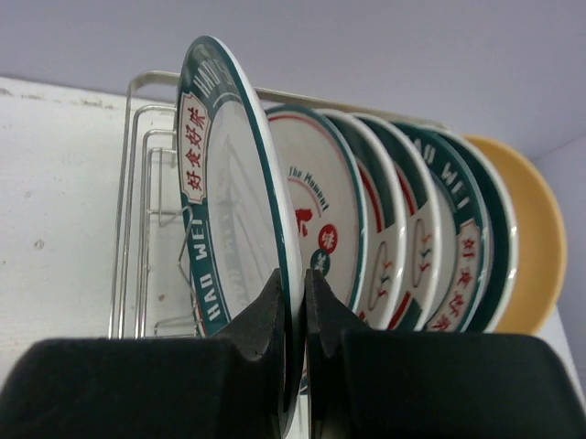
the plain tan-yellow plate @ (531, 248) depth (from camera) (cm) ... 25
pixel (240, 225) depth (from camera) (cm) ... 20
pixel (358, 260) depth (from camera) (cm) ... 20
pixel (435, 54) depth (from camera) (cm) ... 36
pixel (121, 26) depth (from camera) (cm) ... 29
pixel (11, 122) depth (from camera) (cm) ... 32
